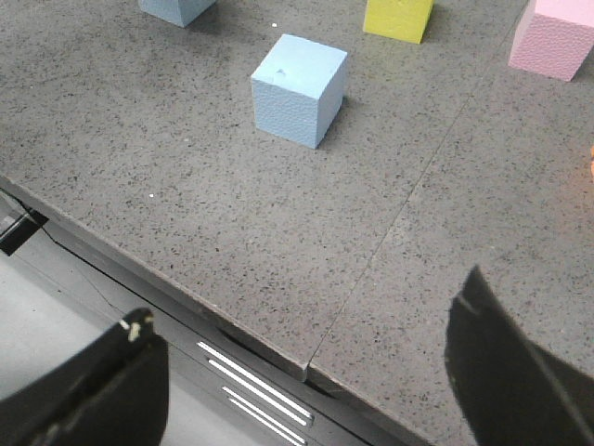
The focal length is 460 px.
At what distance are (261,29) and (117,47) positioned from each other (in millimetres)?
150

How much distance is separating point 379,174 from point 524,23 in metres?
0.225

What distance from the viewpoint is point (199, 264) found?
0.339 meters

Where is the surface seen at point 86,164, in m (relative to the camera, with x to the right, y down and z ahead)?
(-0.176, -0.040, 0.389)

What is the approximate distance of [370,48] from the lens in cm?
47.6

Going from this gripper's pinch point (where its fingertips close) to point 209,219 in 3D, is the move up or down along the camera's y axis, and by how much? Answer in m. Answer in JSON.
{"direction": "up", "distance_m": 0.026}

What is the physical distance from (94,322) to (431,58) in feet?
3.361

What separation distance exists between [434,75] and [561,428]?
0.432 m

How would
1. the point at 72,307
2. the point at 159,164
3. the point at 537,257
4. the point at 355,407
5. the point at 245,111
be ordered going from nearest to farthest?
the point at 355,407
the point at 537,257
the point at 159,164
the point at 245,111
the point at 72,307

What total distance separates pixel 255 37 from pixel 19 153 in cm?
25.3

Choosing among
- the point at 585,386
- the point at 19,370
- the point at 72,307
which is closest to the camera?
the point at 585,386

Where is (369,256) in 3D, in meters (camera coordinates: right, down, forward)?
(0.057, 0.034, 0.344)

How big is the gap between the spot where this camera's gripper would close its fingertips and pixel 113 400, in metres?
0.047

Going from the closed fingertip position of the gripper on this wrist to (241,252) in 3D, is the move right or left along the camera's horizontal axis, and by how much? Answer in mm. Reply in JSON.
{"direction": "left", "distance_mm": 43}

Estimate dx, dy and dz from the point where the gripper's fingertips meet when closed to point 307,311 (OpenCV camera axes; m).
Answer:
(0.006, 0.038, 0.204)

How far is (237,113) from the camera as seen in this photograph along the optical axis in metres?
0.424

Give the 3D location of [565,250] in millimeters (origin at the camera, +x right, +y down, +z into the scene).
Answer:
(205, 29, 349)

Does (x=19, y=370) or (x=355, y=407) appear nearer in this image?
(x=355, y=407)

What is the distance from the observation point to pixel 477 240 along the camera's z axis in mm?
353

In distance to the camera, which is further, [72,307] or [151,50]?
[72,307]

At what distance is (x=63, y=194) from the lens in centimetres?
37.2

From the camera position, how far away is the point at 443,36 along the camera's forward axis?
0.487m

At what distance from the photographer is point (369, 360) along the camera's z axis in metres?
0.303

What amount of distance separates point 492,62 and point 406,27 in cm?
9.3

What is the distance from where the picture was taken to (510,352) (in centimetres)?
8.6

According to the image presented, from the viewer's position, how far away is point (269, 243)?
349 mm

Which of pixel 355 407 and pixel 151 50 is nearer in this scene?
pixel 355 407
